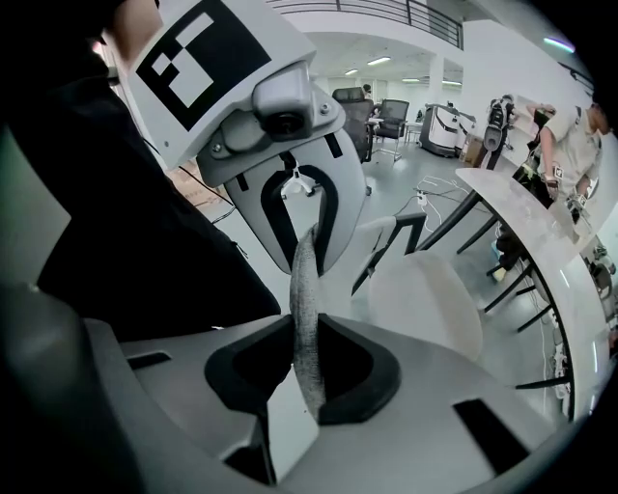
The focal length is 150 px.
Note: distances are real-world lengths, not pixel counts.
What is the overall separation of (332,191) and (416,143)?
4.47m

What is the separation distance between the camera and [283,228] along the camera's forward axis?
13.0 centimetres

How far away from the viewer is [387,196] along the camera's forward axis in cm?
146.3

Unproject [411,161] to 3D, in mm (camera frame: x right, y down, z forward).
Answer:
(1767, -1443, 2007)

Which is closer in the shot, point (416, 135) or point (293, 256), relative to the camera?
point (293, 256)

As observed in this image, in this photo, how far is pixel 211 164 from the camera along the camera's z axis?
98mm

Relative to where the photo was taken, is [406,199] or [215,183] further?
[406,199]

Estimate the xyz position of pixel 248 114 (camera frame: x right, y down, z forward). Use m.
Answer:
(-0.041, -0.089, 0.075)

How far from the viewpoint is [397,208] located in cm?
131.8

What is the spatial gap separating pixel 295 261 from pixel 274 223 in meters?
0.04

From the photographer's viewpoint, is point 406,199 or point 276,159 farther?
point 406,199

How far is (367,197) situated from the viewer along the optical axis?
149.6 cm

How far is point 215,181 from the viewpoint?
10.3cm

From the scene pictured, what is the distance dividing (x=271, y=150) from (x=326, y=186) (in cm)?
5.1

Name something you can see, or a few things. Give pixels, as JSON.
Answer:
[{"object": "chair seat", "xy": [429, 290]}]

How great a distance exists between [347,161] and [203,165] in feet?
0.39

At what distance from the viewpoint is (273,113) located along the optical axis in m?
0.06

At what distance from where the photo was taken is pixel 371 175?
180.2 centimetres
